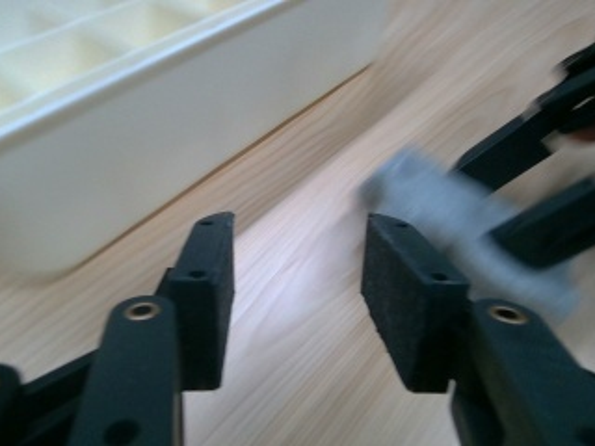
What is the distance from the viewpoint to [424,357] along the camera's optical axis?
7.5 centimetres

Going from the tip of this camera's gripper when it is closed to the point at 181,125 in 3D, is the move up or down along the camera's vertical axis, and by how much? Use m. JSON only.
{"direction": "up", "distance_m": 0.050}

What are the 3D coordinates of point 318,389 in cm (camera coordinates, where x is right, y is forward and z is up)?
(0.7, 14.6, -6.0)

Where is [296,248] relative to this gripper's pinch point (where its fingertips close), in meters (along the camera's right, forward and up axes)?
(0.000, 0.074, -0.005)

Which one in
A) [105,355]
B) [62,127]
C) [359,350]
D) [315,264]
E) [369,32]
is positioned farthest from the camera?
[369,32]

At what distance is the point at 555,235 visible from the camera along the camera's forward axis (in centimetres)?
14.7

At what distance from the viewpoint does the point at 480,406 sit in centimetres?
6.6

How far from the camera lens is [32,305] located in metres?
0.160

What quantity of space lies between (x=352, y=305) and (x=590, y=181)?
0.306ft

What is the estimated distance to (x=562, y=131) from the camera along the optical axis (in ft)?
0.605

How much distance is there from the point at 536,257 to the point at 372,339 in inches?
2.56

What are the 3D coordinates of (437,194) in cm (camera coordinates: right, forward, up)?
(6.0, 17.9, 1.2)

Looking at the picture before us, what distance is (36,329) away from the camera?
0.503 feet

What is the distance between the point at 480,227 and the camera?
0.539 feet

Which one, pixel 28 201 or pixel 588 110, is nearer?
pixel 28 201

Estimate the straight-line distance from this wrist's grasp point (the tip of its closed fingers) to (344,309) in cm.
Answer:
6.4

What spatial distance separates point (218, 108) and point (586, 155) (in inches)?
8.08

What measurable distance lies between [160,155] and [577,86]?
0.175 m

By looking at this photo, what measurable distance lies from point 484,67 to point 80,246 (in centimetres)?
29.3

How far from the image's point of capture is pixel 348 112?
26.2 cm

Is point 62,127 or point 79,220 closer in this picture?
point 62,127

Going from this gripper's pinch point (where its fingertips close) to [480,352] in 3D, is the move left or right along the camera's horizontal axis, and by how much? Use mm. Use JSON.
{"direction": "right", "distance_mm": 28}

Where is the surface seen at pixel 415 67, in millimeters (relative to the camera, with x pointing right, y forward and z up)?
(85, 302, 113)

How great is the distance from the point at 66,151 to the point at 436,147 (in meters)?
0.193

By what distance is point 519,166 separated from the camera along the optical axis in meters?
0.195

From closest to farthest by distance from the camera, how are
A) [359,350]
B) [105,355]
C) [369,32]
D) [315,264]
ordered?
1. [105,355]
2. [359,350]
3. [315,264]
4. [369,32]

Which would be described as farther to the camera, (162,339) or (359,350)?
(359,350)
